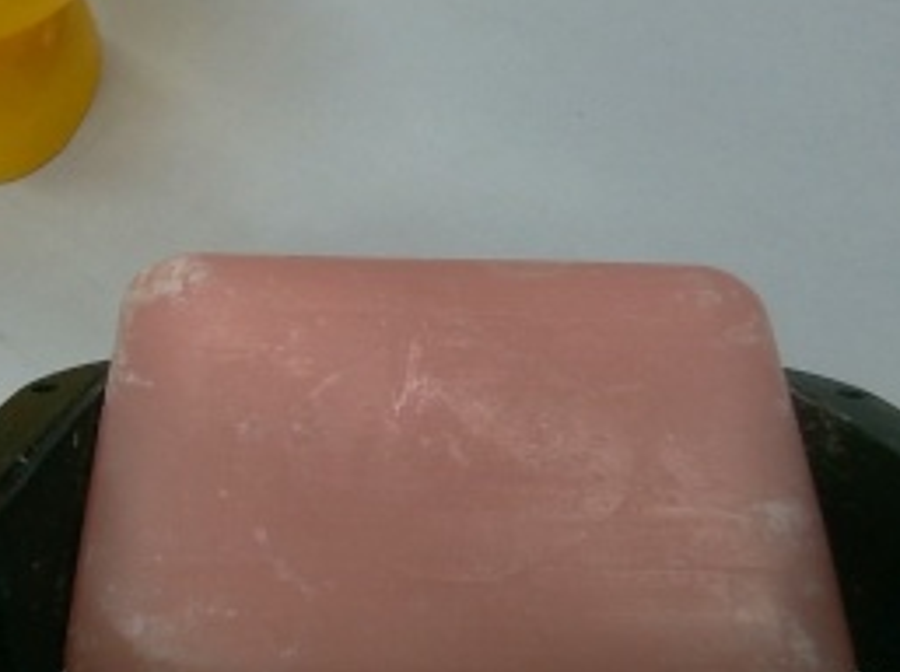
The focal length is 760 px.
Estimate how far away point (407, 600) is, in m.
0.069
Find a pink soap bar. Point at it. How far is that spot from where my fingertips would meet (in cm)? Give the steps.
Where the fingertips would meet: at (430, 421), depth ≈ 11.2 cm
Pink soap bar: at (457, 533), depth ≈ 7.2 cm
Forward = object depth − fingertip depth = 7.2 − 11.2 = -4.0 cm
Right of the fingertips ≈ -0.1 cm
Down from the fingertips ≈ 0.8 cm
Straight-line distance = √(forward² + right² + down²) = √((-4.0)² + (-0.1)² + 0.8²) = 4.1 cm
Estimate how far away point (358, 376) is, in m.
0.079
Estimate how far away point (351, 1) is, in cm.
16.5
